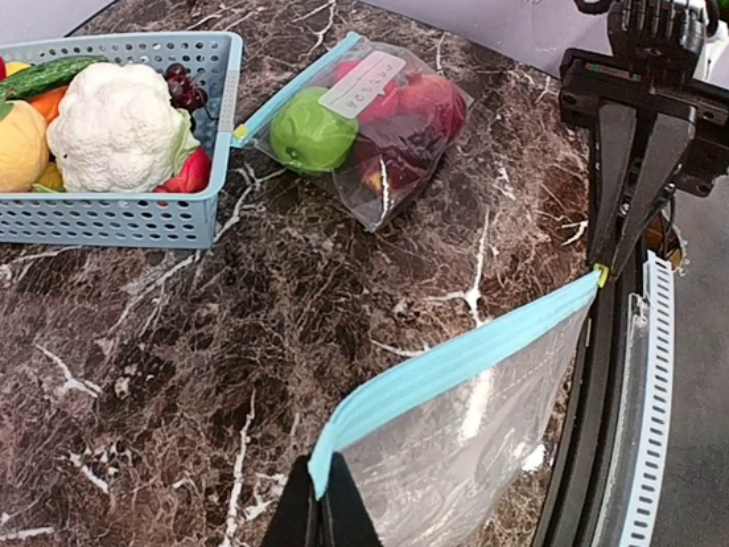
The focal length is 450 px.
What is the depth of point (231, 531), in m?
0.255
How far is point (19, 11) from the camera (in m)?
0.469
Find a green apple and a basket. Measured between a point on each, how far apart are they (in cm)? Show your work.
Green apple: pixel (313, 138), depth ≈ 36.7 cm
Basket: pixel (143, 219), depth ≈ 32.5 cm
Difference in the image plane ≈ 14.5 cm
Depth difference = 36.7 - 32.5 = 4.2 cm
Total distance = sqrt(difference in the image plane^2 + depth difference^2) = sqrt(14.5^2 + 4.2^2) = 15.1 cm
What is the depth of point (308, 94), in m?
0.381
